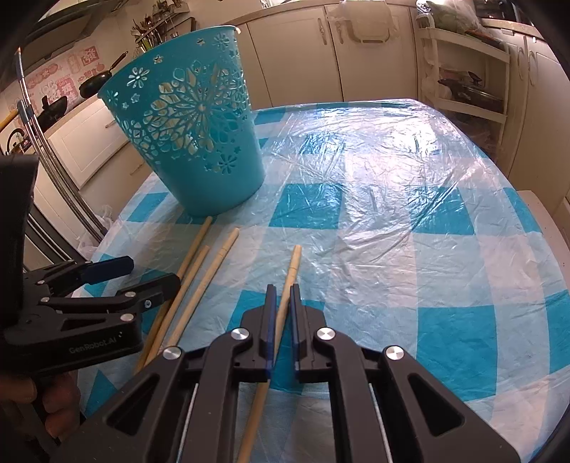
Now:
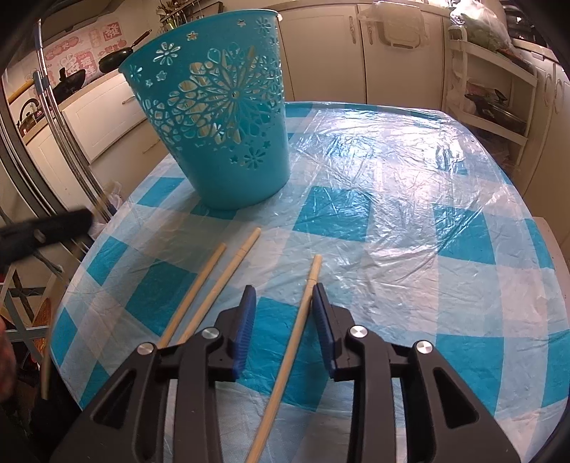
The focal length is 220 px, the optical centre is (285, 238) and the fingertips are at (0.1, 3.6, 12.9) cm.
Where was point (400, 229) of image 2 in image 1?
[372, 213]
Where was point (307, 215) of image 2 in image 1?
[282, 211]
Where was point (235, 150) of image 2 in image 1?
[208, 158]
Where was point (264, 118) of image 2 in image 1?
[232, 126]
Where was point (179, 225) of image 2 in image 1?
[166, 235]
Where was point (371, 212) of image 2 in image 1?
[342, 201]
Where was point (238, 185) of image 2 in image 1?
[215, 190]
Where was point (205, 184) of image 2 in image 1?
[185, 194]
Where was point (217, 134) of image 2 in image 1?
[190, 145]
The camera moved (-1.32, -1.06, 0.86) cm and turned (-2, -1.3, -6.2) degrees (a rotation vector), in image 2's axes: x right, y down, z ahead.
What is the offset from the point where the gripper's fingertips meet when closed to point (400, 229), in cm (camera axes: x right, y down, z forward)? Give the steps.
In image 1: (372, 213)
Lens distortion: too large to triangulate
Depth ≈ 14.7 cm
Right of the camera ≈ 8.6 cm
Down from the camera ≈ -0.7 cm
From the fingertips = (right, down, depth) - fingertips = (8.6, -0.7, 14.7) - (0.1, 3.6, 12.9) = (8.5, -4.3, 1.8) cm
If I closed now, would that point be between the fingertips? no
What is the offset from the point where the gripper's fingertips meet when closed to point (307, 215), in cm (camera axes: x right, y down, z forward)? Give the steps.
In image 1: (282, 211)
Lens distortion: small
With the camera's turn undone = (282, 211) rotated by (2, 1.3, 6.2) degrees = (290, 203)
Shift in x = 290 - 307 = -17 px
Pixels from centre = 290 - 285 = 5 px
Depth = (focal length × move right - pixels from centre × move ahead) / shift = (220 × (-1.32) - 5 × 0.86) / (-17) = (-290.4 - 4.3) / (-17) = -294.7 / (-17) = 17.3 cm
Right of the camera = (x - centre x) × depth / focal length = (307 - 285) × 17.3 / 220 = 1.7 cm
Down from the camera = (y - centre y) × depth / focal length = (215 - 238) × 17.3 / 220 = -1.8 cm
From the fingertips = (right, down, depth) - fingertips = (1.7, -1.8, 17.3) - (0.1, 3.6, 12.9) = (1.6, -5.4, 4.4) cm
If I closed now, would that point be between the fingertips? no
